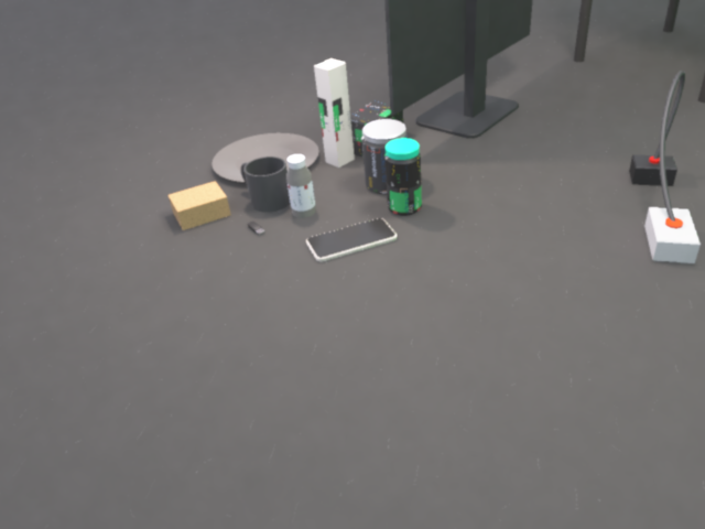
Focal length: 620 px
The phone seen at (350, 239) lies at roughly 1059mm from the camera.
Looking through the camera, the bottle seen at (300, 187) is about 1106mm away.
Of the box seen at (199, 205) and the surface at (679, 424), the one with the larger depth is the box seen at (199, 205).
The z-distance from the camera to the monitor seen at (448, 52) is 1294mm.
